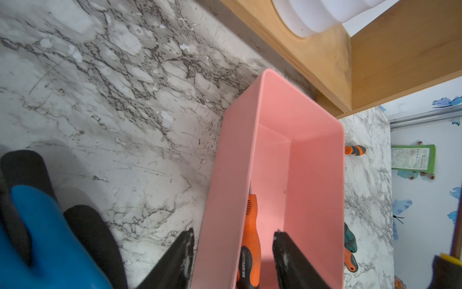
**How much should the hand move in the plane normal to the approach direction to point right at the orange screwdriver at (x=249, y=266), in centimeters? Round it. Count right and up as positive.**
[2, -8]

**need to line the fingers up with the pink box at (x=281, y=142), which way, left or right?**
right

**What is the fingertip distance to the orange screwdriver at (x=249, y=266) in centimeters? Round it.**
9

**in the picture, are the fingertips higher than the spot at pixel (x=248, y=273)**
yes

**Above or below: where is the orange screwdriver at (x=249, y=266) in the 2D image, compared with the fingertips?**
below

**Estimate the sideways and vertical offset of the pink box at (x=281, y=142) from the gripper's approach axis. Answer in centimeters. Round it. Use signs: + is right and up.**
[8, -3]

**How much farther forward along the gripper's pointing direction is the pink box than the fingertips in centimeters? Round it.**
18

